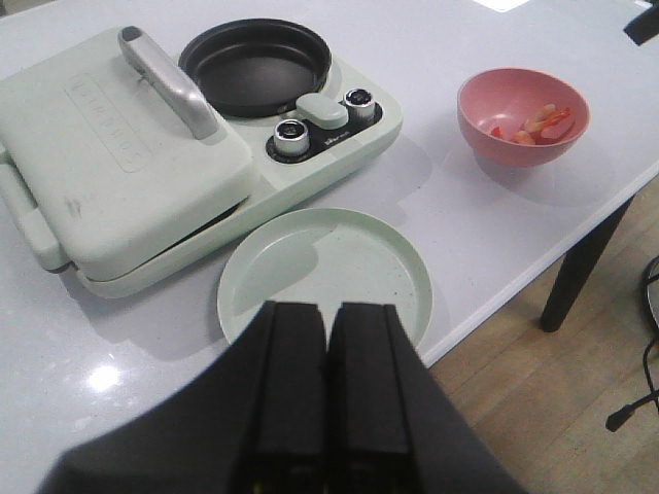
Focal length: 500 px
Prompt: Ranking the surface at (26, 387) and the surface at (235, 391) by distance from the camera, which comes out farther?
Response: The surface at (26, 387)

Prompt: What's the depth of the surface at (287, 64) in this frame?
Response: 591 millimetres

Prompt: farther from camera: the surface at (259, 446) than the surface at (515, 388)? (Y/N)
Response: N

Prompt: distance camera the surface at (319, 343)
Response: 99 millimetres

